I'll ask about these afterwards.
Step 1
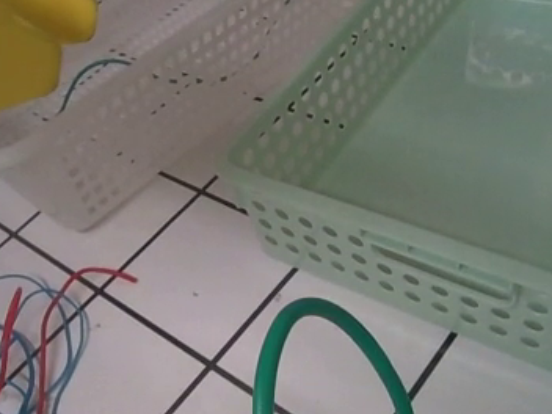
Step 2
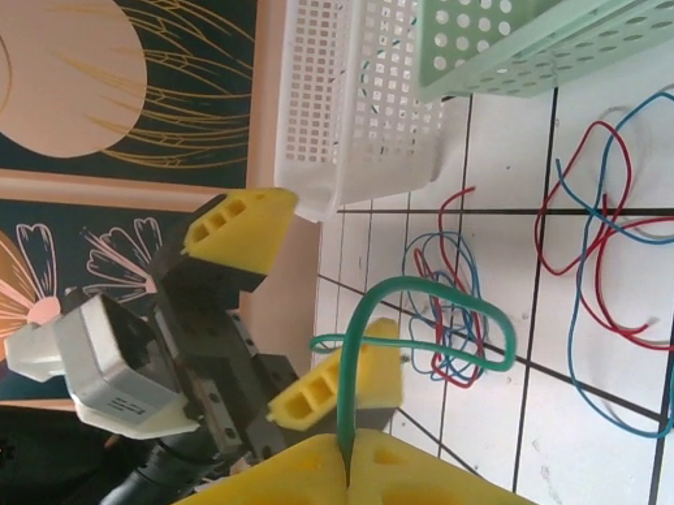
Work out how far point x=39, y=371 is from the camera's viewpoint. 20.8 centimetres
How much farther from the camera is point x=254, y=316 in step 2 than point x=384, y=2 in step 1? 44.1 centimetres
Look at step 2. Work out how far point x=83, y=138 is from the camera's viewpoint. 77.5 centimetres
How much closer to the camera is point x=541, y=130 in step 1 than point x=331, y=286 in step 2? 33.7 centimetres
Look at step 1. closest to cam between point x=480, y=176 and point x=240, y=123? point x=480, y=176
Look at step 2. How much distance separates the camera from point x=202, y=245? 26.8 centimetres
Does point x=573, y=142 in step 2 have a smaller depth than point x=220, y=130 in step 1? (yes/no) yes
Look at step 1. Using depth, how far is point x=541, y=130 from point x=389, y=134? 9.6 centimetres
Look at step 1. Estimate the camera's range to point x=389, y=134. 43.6 centimetres
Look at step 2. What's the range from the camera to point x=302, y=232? 87.5 centimetres
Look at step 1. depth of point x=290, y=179 38.5 centimetres
